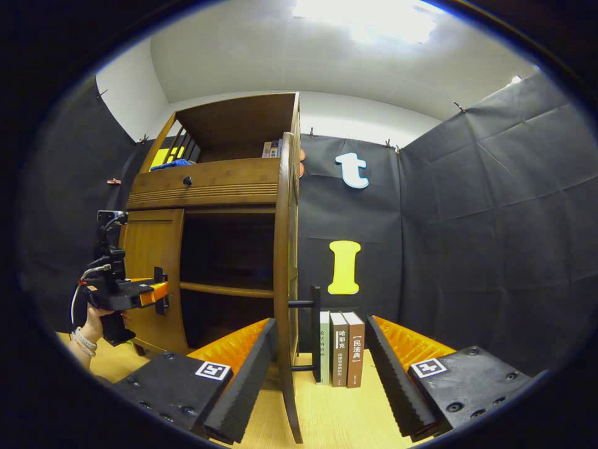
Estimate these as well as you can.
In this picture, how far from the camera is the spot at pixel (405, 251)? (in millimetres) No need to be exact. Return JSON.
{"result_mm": 994}
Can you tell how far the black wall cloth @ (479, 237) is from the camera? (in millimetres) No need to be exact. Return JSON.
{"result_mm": 550}
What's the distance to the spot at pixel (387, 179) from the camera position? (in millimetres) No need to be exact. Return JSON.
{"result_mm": 1160}
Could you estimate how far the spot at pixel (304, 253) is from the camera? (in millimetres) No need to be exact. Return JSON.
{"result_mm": 1035}
